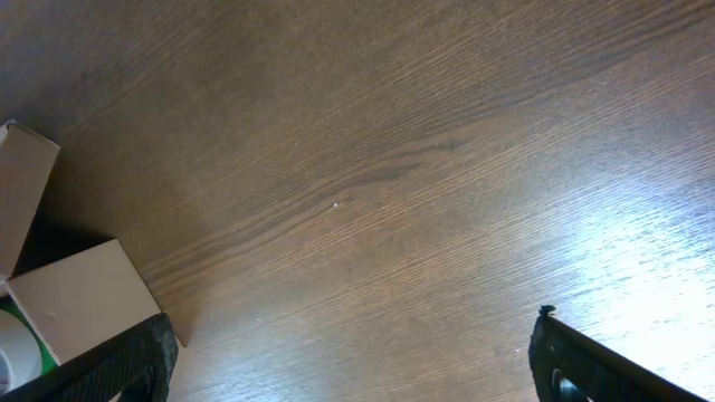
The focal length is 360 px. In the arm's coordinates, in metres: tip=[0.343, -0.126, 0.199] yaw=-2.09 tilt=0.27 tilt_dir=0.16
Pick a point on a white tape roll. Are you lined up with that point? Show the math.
White tape roll: at (20, 357)
Where the gripper would land: (399, 188)
Offset right in the picture ≈ -0.334 m
Offset up in the picture ≈ -0.161 m
Picture right, in the arm's axes = (cos(yaw), sin(yaw)) = (cos(-2.09), sin(-2.09)) = (-0.496, -0.868)
Picture up, in the arm's axes = (-sin(yaw), cos(yaw)) = (0.868, -0.496)
Move = offset right * picture right + offset up * picture up = -0.334 * (-0.496, -0.868) + (-0.161) * (0.868, -0.496) = (0.026, 0.370) m
New position = tip + move = (0.343, -0.126) + (0.026, 0.370) = (0.369, 0.244) m
Length of the move = sqrt(0.026^2 + 0.370^2) = 0.371 m
Lined up (within 0.02 m)? 0.371 >= 0.02, so no
